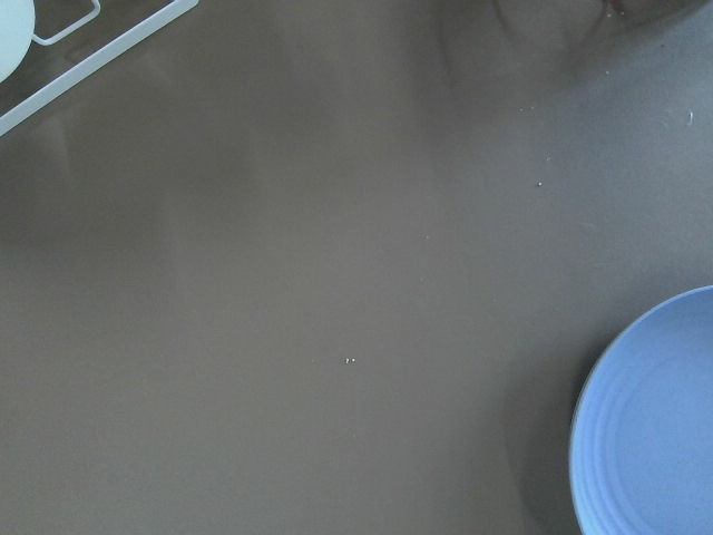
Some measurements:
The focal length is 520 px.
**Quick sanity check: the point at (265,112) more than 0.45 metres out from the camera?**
no

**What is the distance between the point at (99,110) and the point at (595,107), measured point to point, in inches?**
13.2

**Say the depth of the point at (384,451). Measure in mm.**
341

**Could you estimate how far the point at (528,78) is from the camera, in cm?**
36.0

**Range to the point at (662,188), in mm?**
364

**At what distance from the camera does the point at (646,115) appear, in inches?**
14.4

